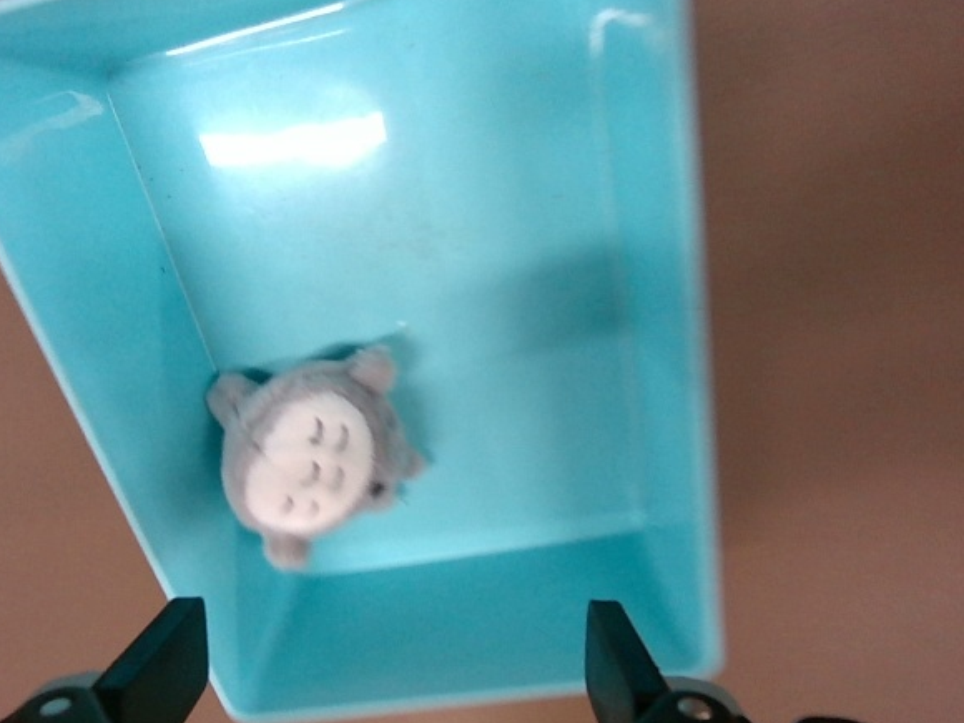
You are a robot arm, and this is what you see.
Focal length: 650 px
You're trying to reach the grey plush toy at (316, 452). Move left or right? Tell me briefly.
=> Left.
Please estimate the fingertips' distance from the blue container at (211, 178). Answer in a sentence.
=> The blue container at (211, 178) is 0.245 m away.
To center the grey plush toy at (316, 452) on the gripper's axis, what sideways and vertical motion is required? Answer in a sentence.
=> Move 0.046 m to the left and 0.023 m up.
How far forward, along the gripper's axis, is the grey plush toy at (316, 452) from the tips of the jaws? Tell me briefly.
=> About 0.137 m, forward only.
